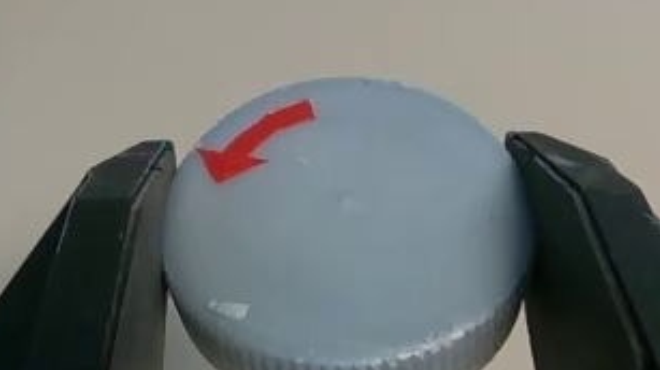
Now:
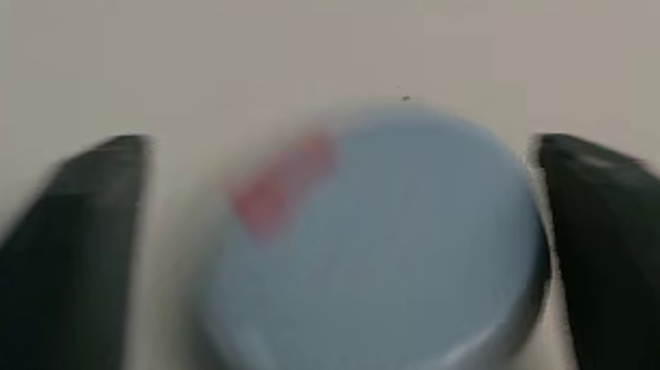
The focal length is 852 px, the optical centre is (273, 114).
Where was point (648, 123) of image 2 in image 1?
out of view
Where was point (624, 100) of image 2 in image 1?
out of view
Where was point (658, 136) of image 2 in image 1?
out of view
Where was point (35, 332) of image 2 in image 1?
on the gripper
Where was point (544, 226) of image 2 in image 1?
on the gripper
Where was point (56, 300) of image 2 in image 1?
on the gripper
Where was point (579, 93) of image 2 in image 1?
out of view
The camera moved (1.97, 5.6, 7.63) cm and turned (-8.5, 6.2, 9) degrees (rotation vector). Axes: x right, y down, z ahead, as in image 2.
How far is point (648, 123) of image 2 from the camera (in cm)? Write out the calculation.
Match in image 1: out of view, so can't triangulate
Estimated depth ≈ 15.3 cm
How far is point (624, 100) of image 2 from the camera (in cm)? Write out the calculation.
Match in image 1: out of view, so can't triangulate
Estimated depth ≈ 15.6 cm
